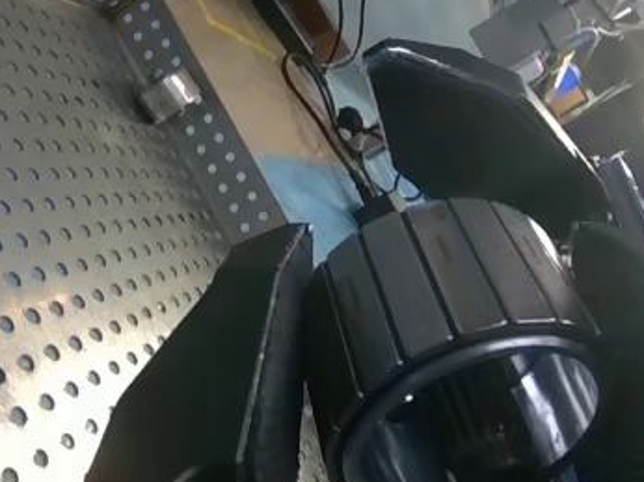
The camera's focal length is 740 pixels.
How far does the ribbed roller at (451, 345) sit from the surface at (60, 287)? My estimate is 23.8 centimeters.
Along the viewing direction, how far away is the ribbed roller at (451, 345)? Somewhere near 7.5 centimeters.
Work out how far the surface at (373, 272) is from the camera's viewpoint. About 8.4 centimeters.
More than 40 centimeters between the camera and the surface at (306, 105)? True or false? True.
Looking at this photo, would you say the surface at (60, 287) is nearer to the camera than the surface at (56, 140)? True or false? True.
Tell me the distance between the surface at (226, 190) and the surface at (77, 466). It's about 25.1 centimeters.
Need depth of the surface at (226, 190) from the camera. 47.4 centimeters.
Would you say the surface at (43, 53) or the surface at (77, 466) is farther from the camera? The surface at (43, 53) is further away.
